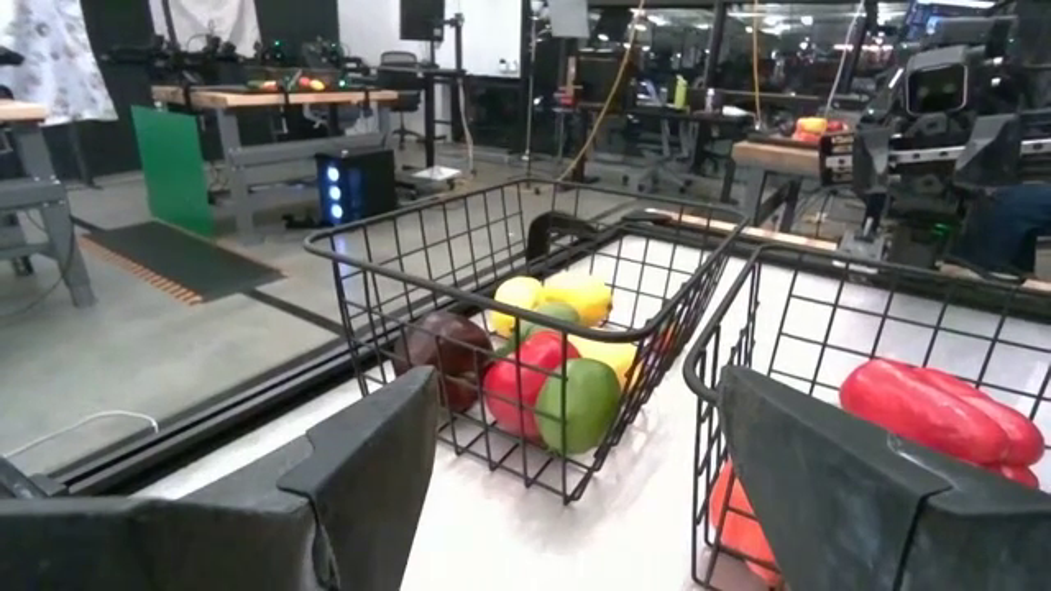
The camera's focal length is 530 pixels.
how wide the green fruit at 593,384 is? About 4.4cm across.
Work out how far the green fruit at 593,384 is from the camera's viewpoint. 29.6cm.
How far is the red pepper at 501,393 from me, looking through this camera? 32.5cm from the camera.
